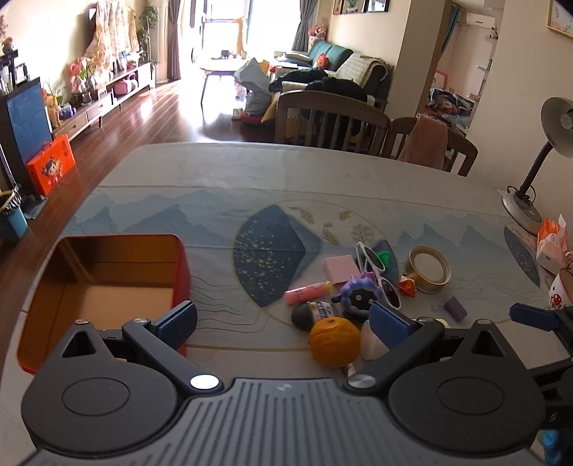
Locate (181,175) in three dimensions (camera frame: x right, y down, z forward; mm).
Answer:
(-197, -123, 486)

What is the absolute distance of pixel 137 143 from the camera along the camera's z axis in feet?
7.117

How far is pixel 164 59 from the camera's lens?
3.433 metres

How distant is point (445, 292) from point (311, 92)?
87.3 centimetres

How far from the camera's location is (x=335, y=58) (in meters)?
2.422

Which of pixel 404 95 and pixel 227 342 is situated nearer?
pixel 227 342

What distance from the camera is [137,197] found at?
0.428m

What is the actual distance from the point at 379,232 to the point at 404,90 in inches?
76.89

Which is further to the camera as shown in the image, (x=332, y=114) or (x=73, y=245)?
(x=332, y=114)

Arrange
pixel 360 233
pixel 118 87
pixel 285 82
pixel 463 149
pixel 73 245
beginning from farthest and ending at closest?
1. pixel 118 87
2. pixel 285 82
3. pixel 463 149
4. pixel 360 233
5. pixel 73 245

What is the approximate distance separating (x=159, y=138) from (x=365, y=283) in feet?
8.389

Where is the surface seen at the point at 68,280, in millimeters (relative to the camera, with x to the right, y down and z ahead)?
(-295, 56, 278)

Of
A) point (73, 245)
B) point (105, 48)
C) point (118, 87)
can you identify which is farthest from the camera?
point (118, 87)

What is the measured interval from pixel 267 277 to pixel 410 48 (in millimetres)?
2130

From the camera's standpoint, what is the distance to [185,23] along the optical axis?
125.17 inches

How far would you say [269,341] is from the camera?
0.927 feet

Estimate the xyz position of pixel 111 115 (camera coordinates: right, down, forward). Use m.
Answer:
(-2.190, -1.572, 2.649)

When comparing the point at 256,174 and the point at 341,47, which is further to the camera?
the point at 341,47

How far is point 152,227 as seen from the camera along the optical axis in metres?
0.383

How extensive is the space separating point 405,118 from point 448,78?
14.779 ft

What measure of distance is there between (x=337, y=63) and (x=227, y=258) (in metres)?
2.869

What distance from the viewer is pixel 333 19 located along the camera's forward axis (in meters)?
3.110

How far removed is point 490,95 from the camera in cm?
80.4
